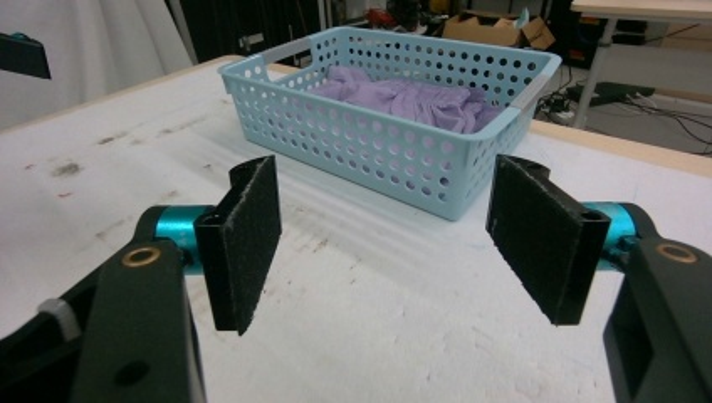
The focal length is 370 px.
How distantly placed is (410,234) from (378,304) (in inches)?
2.80

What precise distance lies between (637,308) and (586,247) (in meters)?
0.013

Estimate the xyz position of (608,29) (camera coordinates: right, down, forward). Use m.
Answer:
(0.963, -0.653, 1.377)

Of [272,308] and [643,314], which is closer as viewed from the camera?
[643,314]

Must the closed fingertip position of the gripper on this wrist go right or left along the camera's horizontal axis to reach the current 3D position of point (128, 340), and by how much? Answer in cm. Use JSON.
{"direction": "left", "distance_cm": 4.1}

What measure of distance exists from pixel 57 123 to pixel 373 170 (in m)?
0.467

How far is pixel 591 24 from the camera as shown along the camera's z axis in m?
2.252

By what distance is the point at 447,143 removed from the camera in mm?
255

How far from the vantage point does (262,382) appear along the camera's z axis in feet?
0.664

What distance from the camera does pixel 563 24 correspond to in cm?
232.6

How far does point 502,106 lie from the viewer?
1.367ft

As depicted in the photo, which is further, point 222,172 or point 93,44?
point 93,44

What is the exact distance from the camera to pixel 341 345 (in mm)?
217

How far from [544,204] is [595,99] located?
2331 millimetres

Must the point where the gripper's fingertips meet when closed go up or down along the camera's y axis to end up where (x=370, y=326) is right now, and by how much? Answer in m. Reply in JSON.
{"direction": "down", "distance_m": 0.071}

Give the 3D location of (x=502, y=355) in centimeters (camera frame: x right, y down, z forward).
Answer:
(8.4, 8.8, 20.7)

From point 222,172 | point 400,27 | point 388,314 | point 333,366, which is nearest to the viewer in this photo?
point 333,366

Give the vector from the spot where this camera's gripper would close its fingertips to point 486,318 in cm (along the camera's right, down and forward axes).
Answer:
(7.2, 6.6, 11.4)

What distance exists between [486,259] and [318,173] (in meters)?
0.180

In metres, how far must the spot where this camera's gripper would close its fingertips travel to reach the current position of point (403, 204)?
0.210

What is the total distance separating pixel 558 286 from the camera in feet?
0.258

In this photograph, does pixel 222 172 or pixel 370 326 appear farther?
pixel 222 172

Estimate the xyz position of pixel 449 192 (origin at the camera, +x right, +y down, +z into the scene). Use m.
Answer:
(0.072, -0.007, 0.281)

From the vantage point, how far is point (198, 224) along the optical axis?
0.234ft

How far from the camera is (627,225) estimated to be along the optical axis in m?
0.080

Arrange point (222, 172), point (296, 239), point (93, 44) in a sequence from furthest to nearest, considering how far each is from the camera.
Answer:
point (93, 44) → point (222, 172) → point (296, 239)

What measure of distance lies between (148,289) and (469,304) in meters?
0.212
